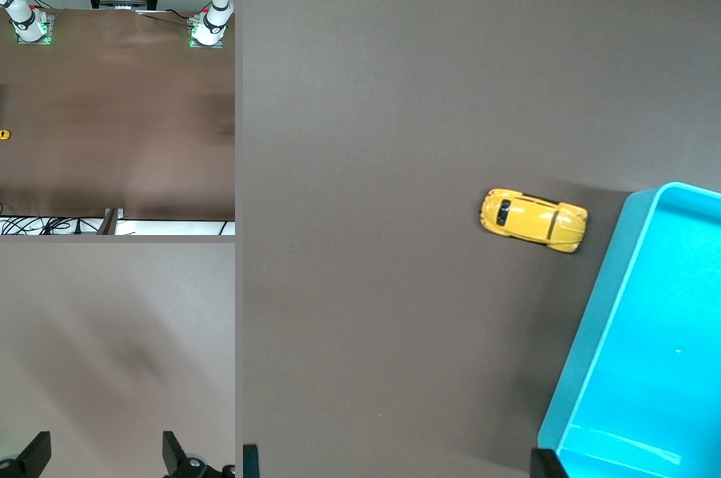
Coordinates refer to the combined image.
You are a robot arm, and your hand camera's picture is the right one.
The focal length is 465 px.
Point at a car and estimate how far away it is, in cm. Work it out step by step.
Position in the image: (534, 222)
Edge pixels: (481, 205), (585, 233)
Size in pixels = √((585 − 481)² + (233 − 205)²) = 108 px
Actual size ≈ 10.9 cm
Depth = focal length × actual size ÷ size in pixels = 465 × 10.9 ÷ 108 = 46.9 cm
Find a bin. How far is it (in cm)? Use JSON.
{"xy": [584, 330], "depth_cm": 46.6}
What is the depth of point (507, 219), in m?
0.462
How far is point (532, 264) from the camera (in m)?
0.499
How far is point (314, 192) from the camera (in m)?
0.501
